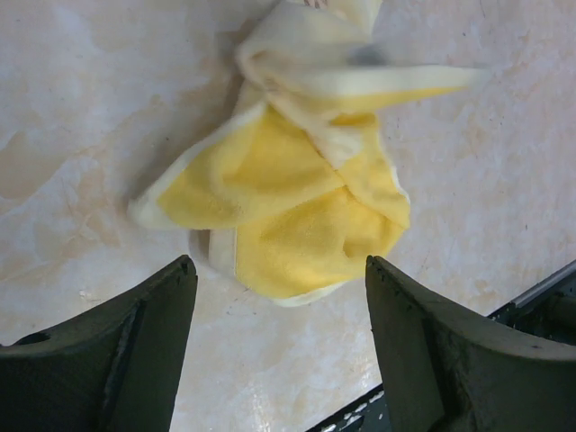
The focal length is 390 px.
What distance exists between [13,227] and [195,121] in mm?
112

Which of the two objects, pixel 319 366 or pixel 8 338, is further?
pixel 319 366

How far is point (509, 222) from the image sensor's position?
456mm

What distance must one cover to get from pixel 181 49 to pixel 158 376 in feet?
0.62

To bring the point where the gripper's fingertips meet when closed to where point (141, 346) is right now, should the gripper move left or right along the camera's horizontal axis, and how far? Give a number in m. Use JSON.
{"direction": "left", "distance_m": 0.031}

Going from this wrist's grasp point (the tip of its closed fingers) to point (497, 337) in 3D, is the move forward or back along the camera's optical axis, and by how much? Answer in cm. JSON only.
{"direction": "back", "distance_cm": 7.4}

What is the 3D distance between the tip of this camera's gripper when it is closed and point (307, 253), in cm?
12.7

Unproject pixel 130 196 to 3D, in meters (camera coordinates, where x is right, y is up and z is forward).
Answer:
(-0.090, 0.011, 0.219)

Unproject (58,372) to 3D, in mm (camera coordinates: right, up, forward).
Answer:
(-34, -23, 56)

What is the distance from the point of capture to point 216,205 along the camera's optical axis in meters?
0.22

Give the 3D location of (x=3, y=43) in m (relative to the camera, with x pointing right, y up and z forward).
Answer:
(-0.134, 0.081, 0.178)

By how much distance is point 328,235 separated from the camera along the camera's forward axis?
279 mm

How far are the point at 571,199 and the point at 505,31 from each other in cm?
27.7

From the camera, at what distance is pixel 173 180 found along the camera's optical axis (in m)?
0.21

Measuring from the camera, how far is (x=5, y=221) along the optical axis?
18.7cm

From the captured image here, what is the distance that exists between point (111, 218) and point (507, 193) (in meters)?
0.42

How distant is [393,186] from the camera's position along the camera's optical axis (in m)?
0.30

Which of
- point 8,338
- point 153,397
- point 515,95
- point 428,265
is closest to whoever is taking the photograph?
point 153,397

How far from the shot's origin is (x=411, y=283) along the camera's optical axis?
11.4 centimetres

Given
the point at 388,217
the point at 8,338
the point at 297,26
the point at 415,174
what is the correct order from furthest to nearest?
the point at 415,174
the point at 388,217
the point at 297,26
the point at 8,338

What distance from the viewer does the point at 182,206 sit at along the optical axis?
21.8cm

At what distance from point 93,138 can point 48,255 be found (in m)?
0.07

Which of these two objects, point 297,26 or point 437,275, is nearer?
point 297,26

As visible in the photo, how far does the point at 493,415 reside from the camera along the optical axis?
0.06m

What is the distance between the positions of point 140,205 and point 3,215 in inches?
2.56

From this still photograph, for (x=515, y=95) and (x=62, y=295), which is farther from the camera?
(x=515, y=95)

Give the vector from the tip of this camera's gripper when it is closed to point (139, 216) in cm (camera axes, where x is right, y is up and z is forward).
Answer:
(-8.2, 1.9, 7.0)
